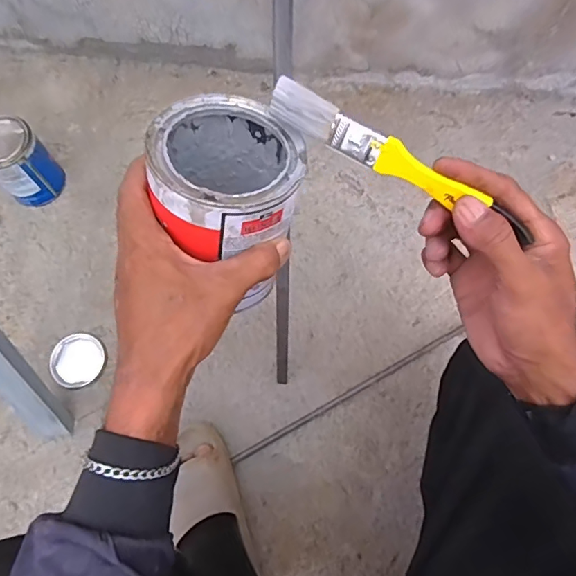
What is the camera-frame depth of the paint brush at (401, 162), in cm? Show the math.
Opposite edges: (272, 92), (533, 239)
Actual size across the view ≈ 19.2 cm
Size in pixels = √((533 − 272)² + (239 − 92)²) = 300 px
Focal length ≈ 480 px
Depth = focal length × actual size / size in pixels = 480 × 19.2 / 300 = 30.7 cm
